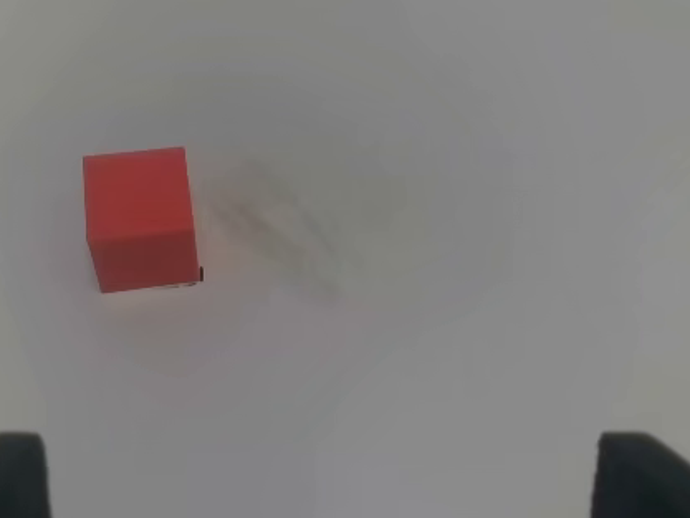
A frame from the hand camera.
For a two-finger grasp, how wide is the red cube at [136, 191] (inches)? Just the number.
1.5
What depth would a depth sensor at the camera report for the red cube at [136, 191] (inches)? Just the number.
15.1
